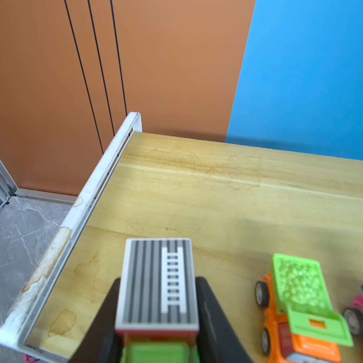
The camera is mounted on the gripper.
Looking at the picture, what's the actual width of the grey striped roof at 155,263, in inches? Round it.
It's about 1 in across.
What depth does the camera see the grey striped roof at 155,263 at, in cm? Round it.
Depth: 8 cm.
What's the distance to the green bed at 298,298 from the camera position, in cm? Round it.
About 11 cm from the camera.
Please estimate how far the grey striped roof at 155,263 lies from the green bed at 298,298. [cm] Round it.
Close to 8 cm.
